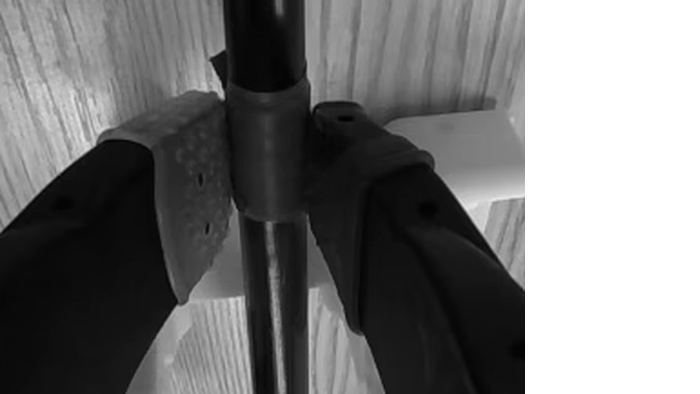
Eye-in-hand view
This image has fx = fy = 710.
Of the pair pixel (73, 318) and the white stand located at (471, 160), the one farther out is the white stand located at (471, 160).
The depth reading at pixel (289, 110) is 107 mm.
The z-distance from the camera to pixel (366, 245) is 97 mm.
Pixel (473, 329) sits 67 mm from the camera.
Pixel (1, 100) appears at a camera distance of 138 mm.
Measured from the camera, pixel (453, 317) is 69 mm away.
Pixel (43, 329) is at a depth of 76 mm.
